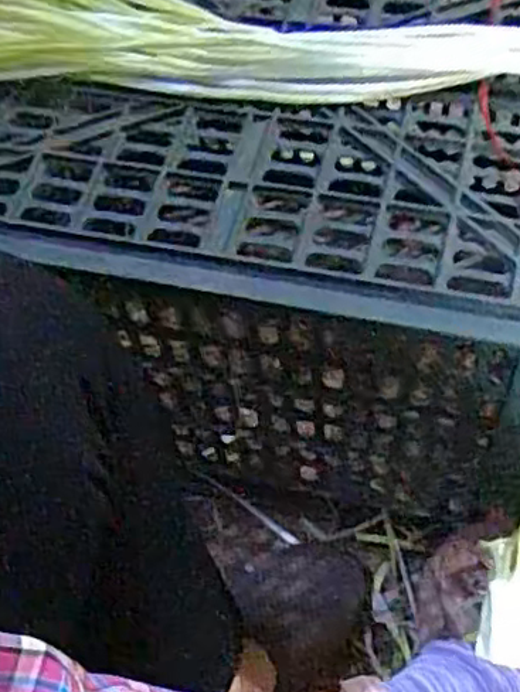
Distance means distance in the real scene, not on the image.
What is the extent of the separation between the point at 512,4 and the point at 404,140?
0.169m

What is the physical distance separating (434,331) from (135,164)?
22.2 centimetres

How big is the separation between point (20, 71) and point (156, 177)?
13.1cm

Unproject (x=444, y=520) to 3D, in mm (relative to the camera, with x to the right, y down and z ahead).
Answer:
(155, 146, 685)

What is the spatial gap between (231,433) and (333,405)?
0.109 meters

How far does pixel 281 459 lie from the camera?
682 mm

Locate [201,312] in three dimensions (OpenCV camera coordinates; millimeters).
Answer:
(-36, -20, 530)

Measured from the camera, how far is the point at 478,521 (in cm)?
67.2

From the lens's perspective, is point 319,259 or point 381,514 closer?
point 319,259

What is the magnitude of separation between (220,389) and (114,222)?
149 millimetres

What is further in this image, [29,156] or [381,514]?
[381,514]

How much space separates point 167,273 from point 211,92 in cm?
14.6

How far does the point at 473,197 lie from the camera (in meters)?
0.525

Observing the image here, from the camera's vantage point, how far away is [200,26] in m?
0.606

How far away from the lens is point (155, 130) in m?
0.576

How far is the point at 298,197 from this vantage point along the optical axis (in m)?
0.539

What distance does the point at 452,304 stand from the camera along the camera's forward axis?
0.484 meters

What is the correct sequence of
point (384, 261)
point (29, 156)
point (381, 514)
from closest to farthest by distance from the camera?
1. point (384, 261)
2. point (29, 156)
3. point (381, 514)

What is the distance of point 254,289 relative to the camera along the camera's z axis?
501 mm

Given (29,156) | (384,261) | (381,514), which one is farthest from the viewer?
(381,514)

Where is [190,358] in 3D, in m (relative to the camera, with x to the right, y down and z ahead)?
(-0.048, 0.010, 0.597)

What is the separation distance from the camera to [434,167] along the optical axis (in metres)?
0.539

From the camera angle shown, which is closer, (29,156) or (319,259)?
(319,259)
